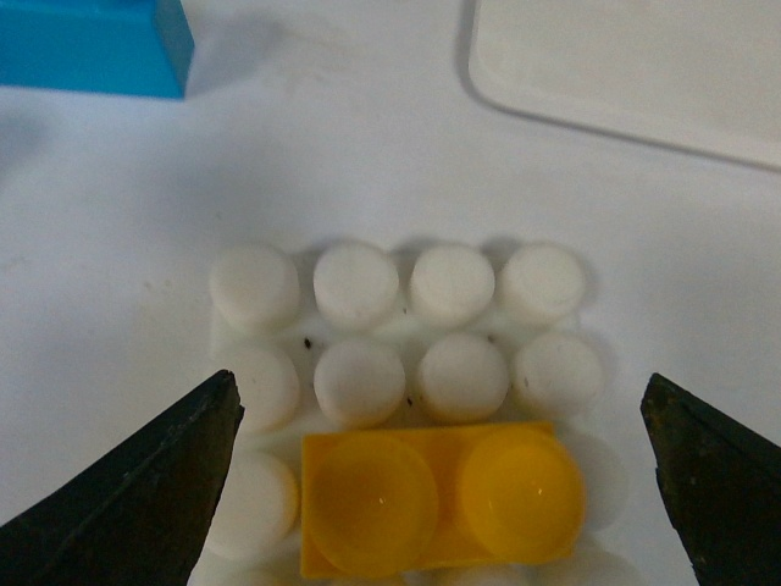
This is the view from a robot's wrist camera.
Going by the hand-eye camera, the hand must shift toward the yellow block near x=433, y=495 down.
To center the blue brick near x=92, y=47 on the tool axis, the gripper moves 11.7 cm left and 5.9 cm up.
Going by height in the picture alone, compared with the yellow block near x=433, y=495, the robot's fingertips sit higher.
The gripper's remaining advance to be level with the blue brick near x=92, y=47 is 11.6 cm.
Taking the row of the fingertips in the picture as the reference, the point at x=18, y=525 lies below it.
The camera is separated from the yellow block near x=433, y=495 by 9.8 cm.
